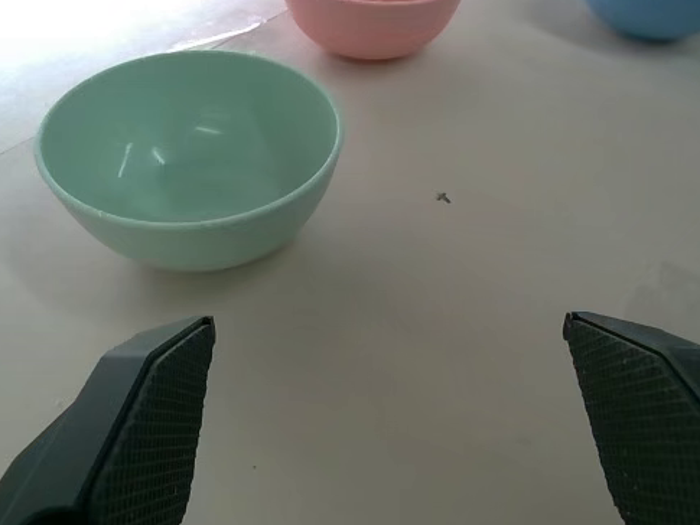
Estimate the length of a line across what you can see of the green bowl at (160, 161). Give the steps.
Real span: about 11.5 cm
Edge pixels: (35, 161), (337, 161)
Apparent span = 337 - 35 = 302 px
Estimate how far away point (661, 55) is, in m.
0.42
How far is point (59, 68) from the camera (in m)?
0.38
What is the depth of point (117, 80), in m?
0.27
